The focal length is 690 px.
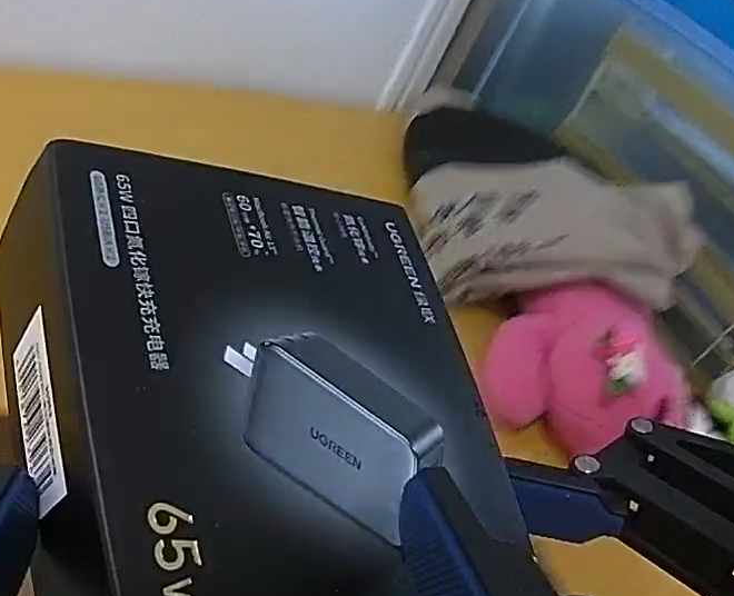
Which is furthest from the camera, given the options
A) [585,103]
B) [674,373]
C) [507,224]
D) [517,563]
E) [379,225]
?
[585,103]

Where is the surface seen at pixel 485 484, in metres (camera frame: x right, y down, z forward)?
(0.029, 0.043, 0.154)

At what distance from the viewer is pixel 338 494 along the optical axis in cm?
11.9

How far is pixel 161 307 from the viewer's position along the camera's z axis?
4.63 inches

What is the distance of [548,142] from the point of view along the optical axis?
0.805 meters

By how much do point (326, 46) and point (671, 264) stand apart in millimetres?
525

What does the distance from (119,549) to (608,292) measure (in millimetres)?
583

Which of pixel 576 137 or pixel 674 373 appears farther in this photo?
pixel 576 137

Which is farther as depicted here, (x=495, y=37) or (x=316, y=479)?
(x=495, y=37)

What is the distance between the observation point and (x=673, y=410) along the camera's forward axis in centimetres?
51.5

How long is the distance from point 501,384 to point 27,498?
1.580ft

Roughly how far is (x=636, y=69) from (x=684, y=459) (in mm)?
814

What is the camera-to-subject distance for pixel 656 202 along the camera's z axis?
0.597m

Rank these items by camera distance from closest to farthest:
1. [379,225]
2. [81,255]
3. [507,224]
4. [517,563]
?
[517,563] → [81,255] → [379,225] → [507,224]

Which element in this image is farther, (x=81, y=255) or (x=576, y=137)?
(x=576, y=137)

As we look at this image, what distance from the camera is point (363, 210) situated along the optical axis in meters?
0.174

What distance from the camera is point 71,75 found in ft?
2.188

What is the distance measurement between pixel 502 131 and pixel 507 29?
0.912ft

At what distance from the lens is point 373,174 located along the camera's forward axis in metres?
0.802

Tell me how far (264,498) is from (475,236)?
0.537 meters

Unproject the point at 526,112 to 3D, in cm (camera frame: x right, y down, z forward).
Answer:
(24.9, -27.4, 99.0)

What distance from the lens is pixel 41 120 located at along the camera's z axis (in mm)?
574

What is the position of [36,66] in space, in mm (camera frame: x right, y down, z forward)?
(-350, -256, 649)
